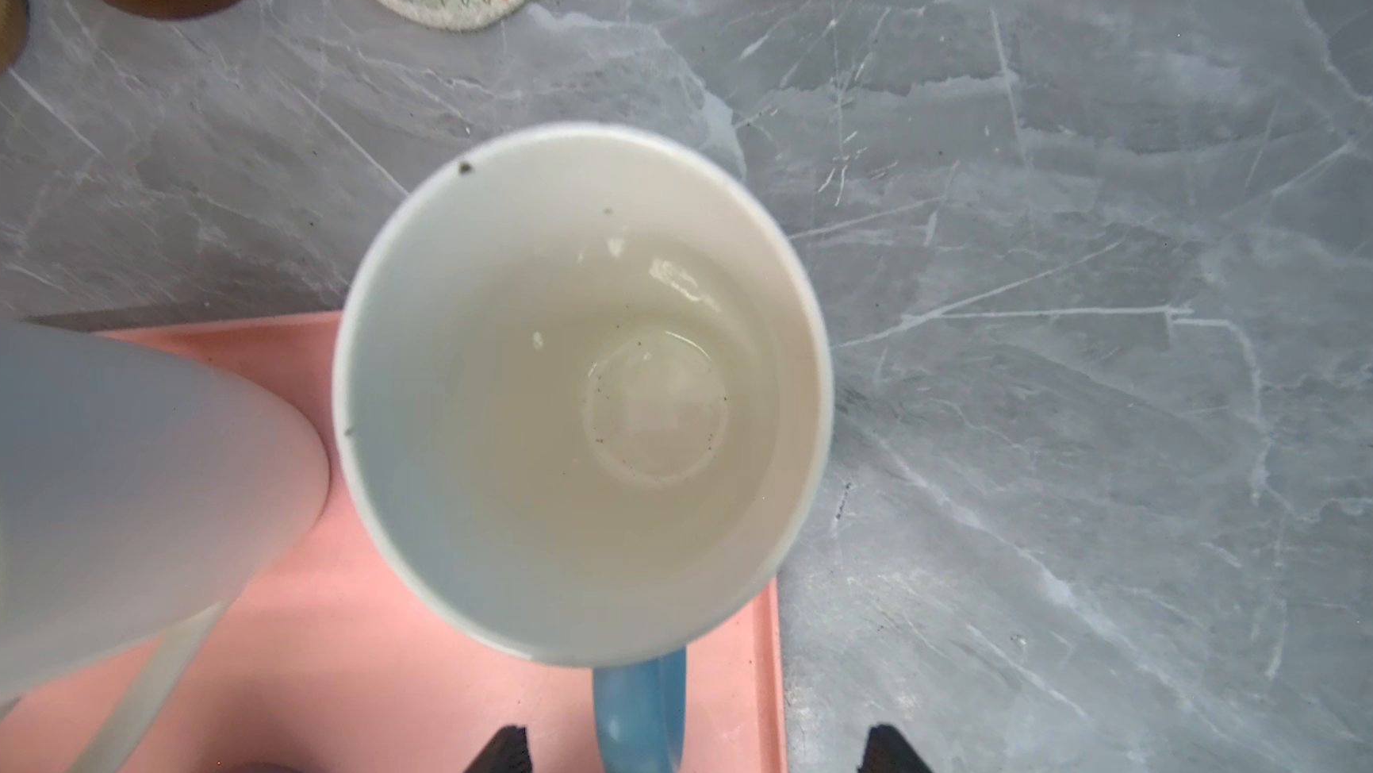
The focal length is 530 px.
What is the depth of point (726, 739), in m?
0.196
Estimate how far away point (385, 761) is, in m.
0.202
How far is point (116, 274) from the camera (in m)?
0.199
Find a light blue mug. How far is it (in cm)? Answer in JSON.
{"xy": [594, 415], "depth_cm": 19.1}
